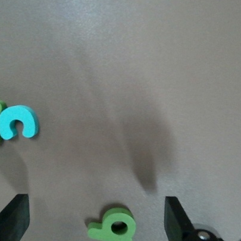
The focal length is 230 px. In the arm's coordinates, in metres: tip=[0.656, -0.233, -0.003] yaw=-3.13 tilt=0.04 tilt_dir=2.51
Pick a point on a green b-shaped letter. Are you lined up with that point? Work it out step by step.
Green b-shaped letter: pixel (113, 227)
Where the gripper would land: (97, 205)
Gap right in the image ≈ 0.011 m
Gap up in the image ≈ -0.018 m
Image right, in the arm's axes = (cos(yaw), sin(yaw)) = (cos(-3.13), sin(-3.13)) = (-1.000, -0.012)
Image up, in the arm's axes = (-sin(yaw), cos(yaw)) = (0.012, -1.000)
Move = gap right · image right + gap up · image up = 0.011 · (-1.000, -0.012) + (-0.018) · (0.012, -1.000) = (-0.011, 0.018) m
Target = tip + move = (0.656, -0.233) + (-0.011, 0.018) = (0.645, -0.215) m
Distance to move = √((-0.011)² + 0.018²) = 0.021 m
Lined up (within 0.02 m)? 0.021 ≥ 0.02, so no
